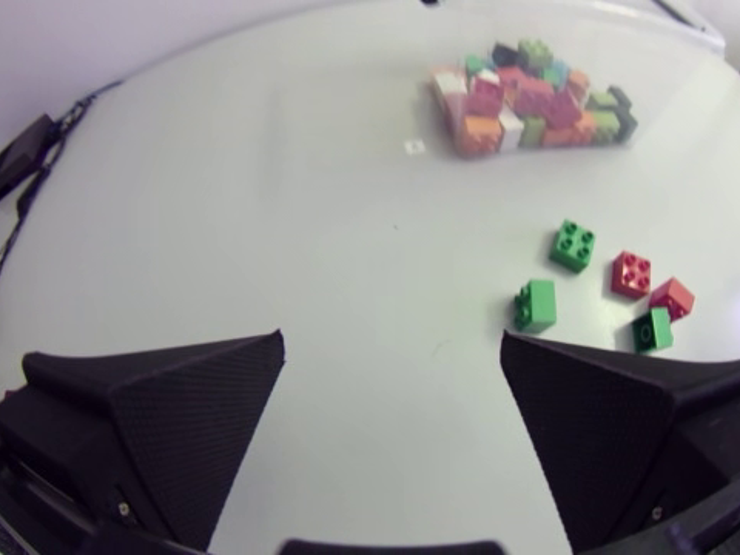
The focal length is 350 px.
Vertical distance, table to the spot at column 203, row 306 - 0.0 cm.
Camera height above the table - 25.5 cm.
